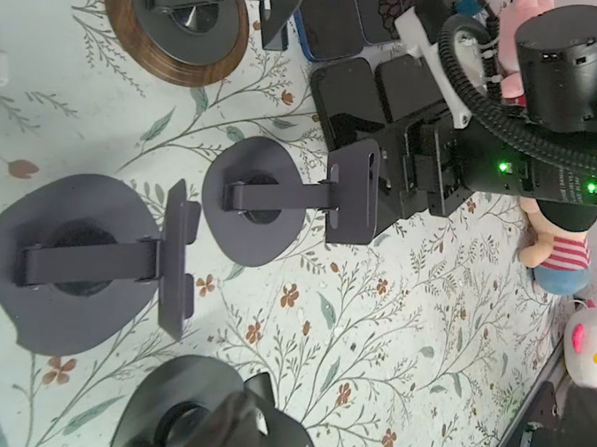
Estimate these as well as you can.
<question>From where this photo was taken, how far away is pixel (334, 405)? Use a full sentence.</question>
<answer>The distance from the camera to pixel (334, 405) comes out to 416 millimeters.</answer>
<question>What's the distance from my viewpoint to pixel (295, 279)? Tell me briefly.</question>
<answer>Along the camera's viewing axis, pixel (295, 279) is 393 millimeters out.</answer>
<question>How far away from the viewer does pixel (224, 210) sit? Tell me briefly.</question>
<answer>Pixel (224, 210) has a depth from the camera of 350 millimeters.</answer>
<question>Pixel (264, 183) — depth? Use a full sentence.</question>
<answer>The distance from the camera to pixel (264, 183) comes out to 371 millimeters.</answer>
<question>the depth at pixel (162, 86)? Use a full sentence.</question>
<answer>As far as I can tell, pixel (162, 86) is 327 millimeters from the camera.</answer>
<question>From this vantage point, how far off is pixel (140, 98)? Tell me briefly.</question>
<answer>Pixel (140, 98) sits 319 millimeters from the camera.</answer>
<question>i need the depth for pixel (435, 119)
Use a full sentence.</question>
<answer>The distance from the camera to pixel (435, 119) comes out to 328 millimeters.</answer>
